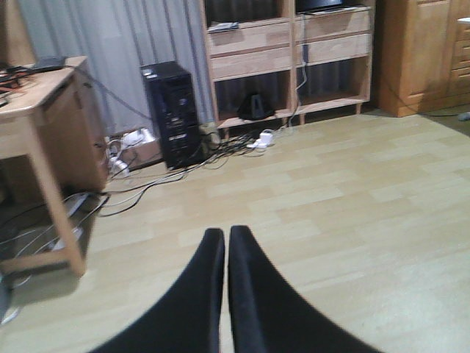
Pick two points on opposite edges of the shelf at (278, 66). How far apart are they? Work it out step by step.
Real size: about 119.1 cm
Endpoints: (208, 66), (370, 66)
Size in pixels = 370 - 208 = 162 px
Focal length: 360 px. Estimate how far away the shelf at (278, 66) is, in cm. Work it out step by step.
Distance = focal length * real size / size in pixels = 360 * 119.1 / 162 = 264.7 cm
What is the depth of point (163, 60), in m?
2.739
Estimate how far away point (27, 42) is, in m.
2.210
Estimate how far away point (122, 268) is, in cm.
153.9
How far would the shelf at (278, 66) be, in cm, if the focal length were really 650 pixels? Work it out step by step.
Distance = focal length * real size / size in pixels = 650 * 119.1 / 162 = 477.9 cm
